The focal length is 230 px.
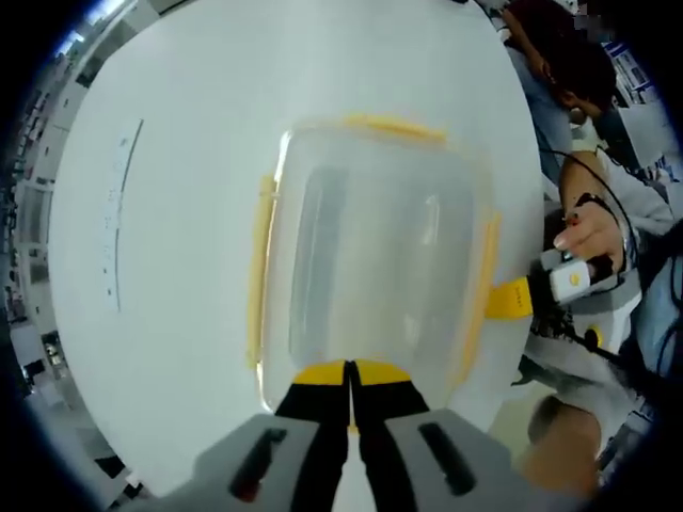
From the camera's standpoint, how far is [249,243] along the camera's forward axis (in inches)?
7.55

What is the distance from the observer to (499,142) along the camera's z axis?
0.632ft

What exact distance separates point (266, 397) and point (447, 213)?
26.4 cm

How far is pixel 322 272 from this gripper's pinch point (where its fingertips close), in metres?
0.079

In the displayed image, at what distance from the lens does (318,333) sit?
0.195 m

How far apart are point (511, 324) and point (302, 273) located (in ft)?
0.785

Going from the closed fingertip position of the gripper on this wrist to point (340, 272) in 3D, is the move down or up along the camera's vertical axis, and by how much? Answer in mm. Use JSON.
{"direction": "up", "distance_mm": 35}

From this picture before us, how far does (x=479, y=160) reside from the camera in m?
0.193

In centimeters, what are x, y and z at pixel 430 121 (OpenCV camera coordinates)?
(8.7, -13.8, 19.1)

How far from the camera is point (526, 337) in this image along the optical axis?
20.2cm

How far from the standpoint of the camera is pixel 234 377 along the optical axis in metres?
0.196

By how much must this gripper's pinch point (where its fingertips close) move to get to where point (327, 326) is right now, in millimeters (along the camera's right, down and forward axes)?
(-15, 14, 70)

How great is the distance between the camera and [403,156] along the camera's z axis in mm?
192

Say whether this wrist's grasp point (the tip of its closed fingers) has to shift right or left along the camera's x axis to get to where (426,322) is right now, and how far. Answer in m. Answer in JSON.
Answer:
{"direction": "right", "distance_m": 0.078}

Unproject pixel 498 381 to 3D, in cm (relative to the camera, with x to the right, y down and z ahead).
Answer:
(19.2, 16.0, 20.1)

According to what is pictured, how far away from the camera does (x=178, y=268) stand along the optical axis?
19.1cm

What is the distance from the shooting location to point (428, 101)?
19.0cm

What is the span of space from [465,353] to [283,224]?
22.4cm

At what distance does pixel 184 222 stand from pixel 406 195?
8.82 inches

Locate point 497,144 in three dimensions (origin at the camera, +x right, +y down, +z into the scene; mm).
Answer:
(175, -127, 193)

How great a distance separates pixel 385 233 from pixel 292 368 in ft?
0.514

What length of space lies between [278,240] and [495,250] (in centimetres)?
21.5
